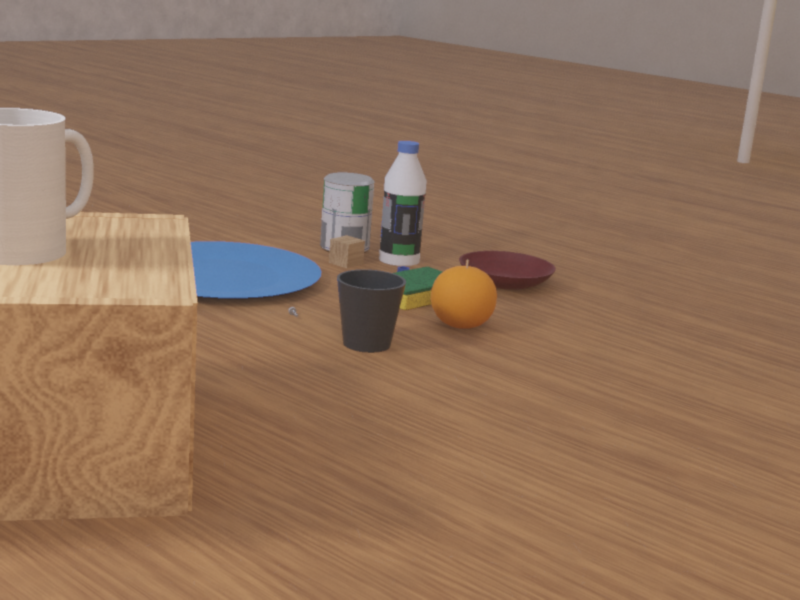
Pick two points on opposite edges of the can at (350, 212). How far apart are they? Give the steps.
True size ≈ 7.2 cm
Edges: (322, 211), (371, 214)
Size in pixels = √((371 − 322)² + (214 − 211)²) = 49 px
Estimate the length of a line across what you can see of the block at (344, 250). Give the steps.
True size ≈ 4.8 cm
Edges: (329, 250), (363, 252)
Size in pixels = √((363 − 329)² + (252 − 250)²) = 34 px
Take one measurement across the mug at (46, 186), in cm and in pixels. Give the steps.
True size ≈ 12.8 cm
Edges: (46, 261), (47, 112)
Size in pixels = √((47 − 46)² + (261 − 112)²) = 149 px
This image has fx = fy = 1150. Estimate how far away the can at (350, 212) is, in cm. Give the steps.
Distance from the camera = focal length × true size / size in pixels = 1150 × 7.2 / 49 = 169.0 cm
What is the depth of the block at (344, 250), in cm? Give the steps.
Distance from the camera = focal length × true size / size in pixels = 1150 × 4.8 / 34 = 162.4 cm
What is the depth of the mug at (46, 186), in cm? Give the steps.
Distance from the camera = focal length × true size / size in pixels = 1150 × 12.8 / 149 = 98.8 cm
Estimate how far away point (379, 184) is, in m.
2.193
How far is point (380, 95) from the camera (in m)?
3.397
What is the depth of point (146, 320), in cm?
86.4
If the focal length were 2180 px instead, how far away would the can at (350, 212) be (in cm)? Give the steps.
Distance from the camera = focal length × true size / size in pixels = 2180 × 7.2 / 49 = 320.3 cm
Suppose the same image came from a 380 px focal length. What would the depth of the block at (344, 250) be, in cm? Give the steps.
Distance from the camera = focal length × true size / size in pixels = 380 × 4.8 / 34 = 53.6 cm
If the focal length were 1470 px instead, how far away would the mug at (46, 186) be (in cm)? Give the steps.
Distance from the camera = focal length × true size / size in pixels = 1470 × 12.8 / 149 = 126.3 cm
